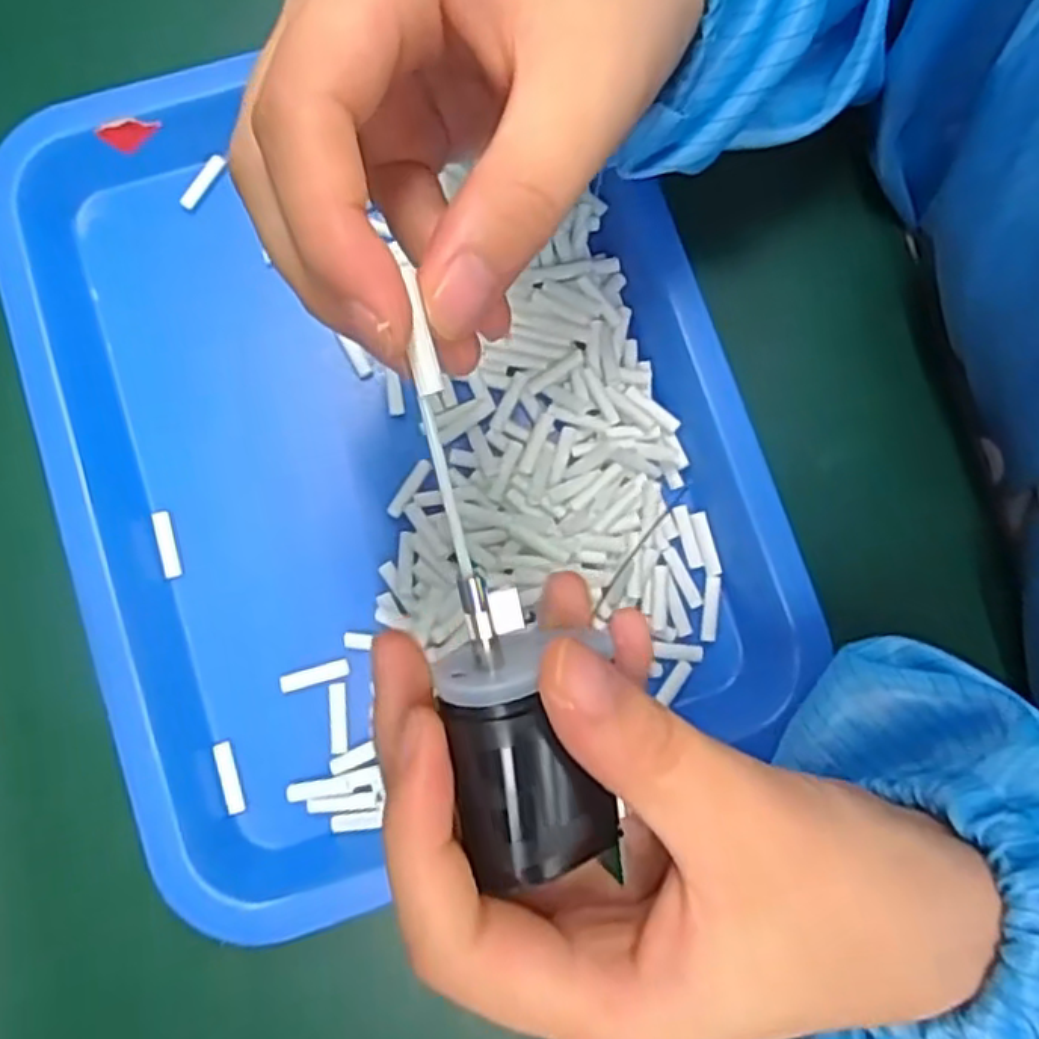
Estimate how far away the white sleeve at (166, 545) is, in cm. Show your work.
Endpoints: (159, 510), (174, 579)
Physical size ≈ 2.4 cm
Size in the image = √((174 − 159)² + (579 − 510)²) = 71 px
Focal length ≈ 890 px
Distance = focal length × physical size / size in the image = 890 × 2.4 / 71 = 30.1 cm
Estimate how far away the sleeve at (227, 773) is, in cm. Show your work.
Endpoints: (220, 741), (238, 815)
Physical size ≈ 2.5 cm
Size in the image = √((238 − 220)² + (815 − 741)²) = 76 px
Distance = focal length × physical size / size in the image = 890 × 2.5 / 76 = 29.3 cm
